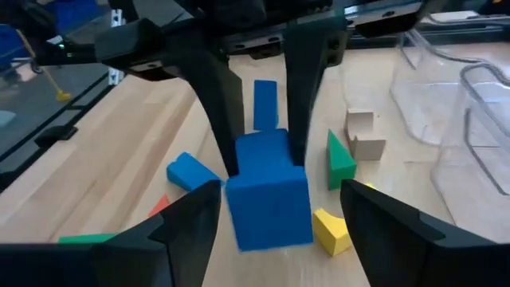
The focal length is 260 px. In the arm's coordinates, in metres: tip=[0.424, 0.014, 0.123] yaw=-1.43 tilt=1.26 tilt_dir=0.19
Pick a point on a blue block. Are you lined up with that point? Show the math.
Blue block: pixel (266, 90)
Spot straight below the gripper: (282, 192)
Error right in the image: about -0.009 m
Error up in the image: about 0.220 m
Image right, in the arm's axes = (cos(yaw), sin(yaw)) = (cos(-1.43), sin(-1.43)) = (0.140, -0.990)
Image up, in the arm's axes = (-sin(yaw), cos(yaw)) = (0.990, 0.140)
Move = error right * image right + error up * image up = -0.009 * (0.140, -0.990) + 0.220 * (0.990, 0.140) = (0.217, 0.040) m
Target = tip + move = (0.424, 0.014) + (0.217, 0.040) = (0.641, 0.054) m
Distance to move = sqrt(0.217^2 + 0.040^2) = 0.221 m
Lined up (within 0.02 m)? 0.221 >= 0.02, so no
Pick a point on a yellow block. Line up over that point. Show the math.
Yellow block: pixel (328, 226)
Spot straight below the gripper: (282, 192)
Error right in the image: about 0.033 m
Error up in the image: about 0.047 m (as if seen from straight overhead; perspective puts the point's pixel below the landing spot)
Image right, in the arm's axes = (cos(yaw), sin(yaw)) = (cos(-1.43), sin(-1.43)) = (0.140, -0.990)
Image up, in the arm's axes = (-sin(yaw), cos(yaw)) = (0.990, 0.140)
Move = error right * image right + error up * image up = 0.033 * (0.140, -0.990) + 0.047 * (0.990, 0.140) = (0.051, -0.026) m
Target = tip + move = (0.424, 0.014) + (0.051, -0.026) = (0.475, -0.012) m
Distance to move = sqrt(0.051^2 + (-0.026)^2) = 0.057 m
Lined up before the move (within 0.02 m)? 0.057 >= 0.02, so no
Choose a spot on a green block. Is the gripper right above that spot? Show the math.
Green block: pixel (343, 166)
Spot straight below the gripper: (282, 192)
Error right in the image: about 0.058 m
Error up in the image: about 0.106 m
Image right, in the arm's axes = (cos(yaw), sin(yaw)) = (cos(-1.43), sin(-1.43)) = (0.140, -0.990)
Image up, in the arm's axes = (-sin(yaw), cos(yaw)) = (0.990, 0.140)
Move = error right * image right + error up * image up = 0.058 * (0.140, -0.990) + 0.106 * (0.990, 0.140) = (0.113, -0.043) m
Target = tip + move = (0.424, 0.014) + (0.113, -0.043) = (0.537, -0.029) m
Distance to move = sqrt(0.113^2 + (-0.043)^2) = 0.121 m
Lined up (within 0.02 m)? 0.121 >= 0.02, so no
